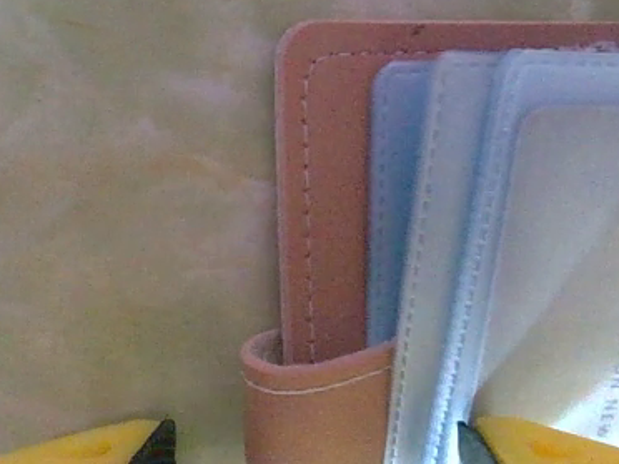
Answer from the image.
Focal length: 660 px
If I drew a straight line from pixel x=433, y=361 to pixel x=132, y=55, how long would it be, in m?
I get 0.052 m.

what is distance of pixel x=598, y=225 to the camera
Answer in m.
The camera is 0.080 m from pixel x=598, y=225.

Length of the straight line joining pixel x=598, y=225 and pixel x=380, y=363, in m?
Just about 0.032 m.

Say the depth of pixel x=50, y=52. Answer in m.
Its depth is about 0.075 m.

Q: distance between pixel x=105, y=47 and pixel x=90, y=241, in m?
It's about 0.024 m.

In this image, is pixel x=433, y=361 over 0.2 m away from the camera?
no

